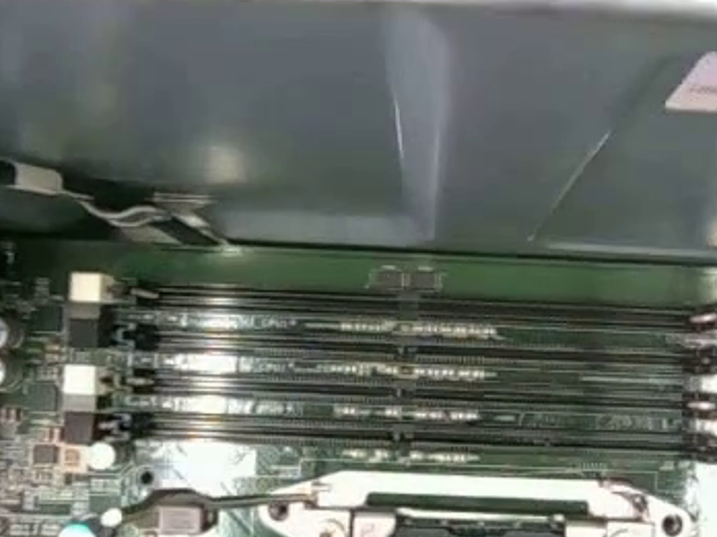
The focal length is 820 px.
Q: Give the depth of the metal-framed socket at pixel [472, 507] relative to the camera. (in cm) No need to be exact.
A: 19 centimeters.
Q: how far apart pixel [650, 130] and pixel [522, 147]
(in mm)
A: 19 millimeters.
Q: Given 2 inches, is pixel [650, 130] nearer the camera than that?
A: Nope.
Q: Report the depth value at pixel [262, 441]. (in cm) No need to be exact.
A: 20 centimeters.
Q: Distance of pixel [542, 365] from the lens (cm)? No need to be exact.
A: 19 centimeters.
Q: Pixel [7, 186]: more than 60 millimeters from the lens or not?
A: Yep.
